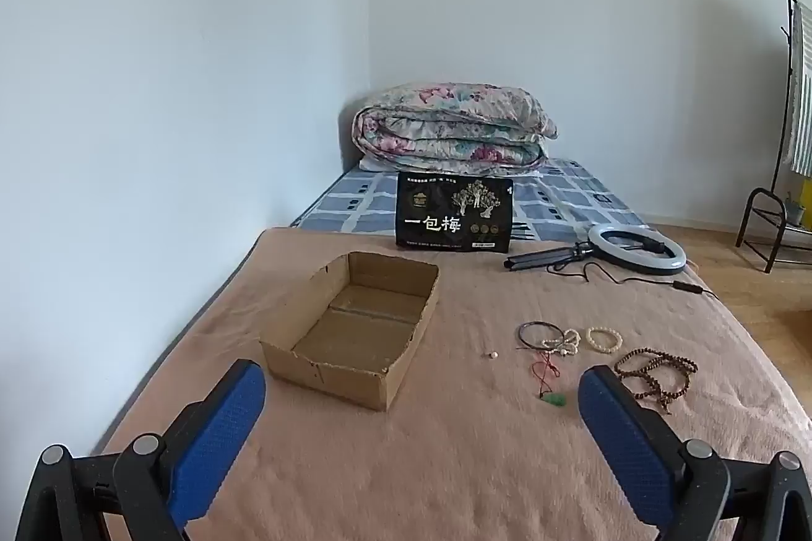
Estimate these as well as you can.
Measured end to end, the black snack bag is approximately 23.4 cm.
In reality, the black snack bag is 14.9 cm wide.
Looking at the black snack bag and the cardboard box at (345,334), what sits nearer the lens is the cardboard box.
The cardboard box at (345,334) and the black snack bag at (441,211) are 33.9 cm apart.
